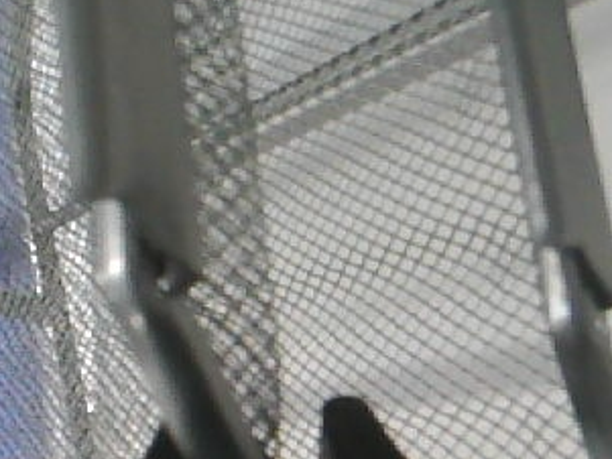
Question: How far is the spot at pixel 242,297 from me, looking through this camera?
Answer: I'd say 108 mm.

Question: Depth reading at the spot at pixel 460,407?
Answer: Roughly 228 mm.

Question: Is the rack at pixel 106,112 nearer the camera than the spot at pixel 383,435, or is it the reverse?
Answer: I'd say the rack at pixel 106,112.

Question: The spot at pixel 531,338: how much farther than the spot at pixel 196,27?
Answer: The gap is 111 mm.

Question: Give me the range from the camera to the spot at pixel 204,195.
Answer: It's 91 mm away.

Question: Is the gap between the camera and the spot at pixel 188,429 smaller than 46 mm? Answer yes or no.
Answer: No.

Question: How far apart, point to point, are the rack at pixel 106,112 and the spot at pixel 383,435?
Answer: Roughly 44 mm.

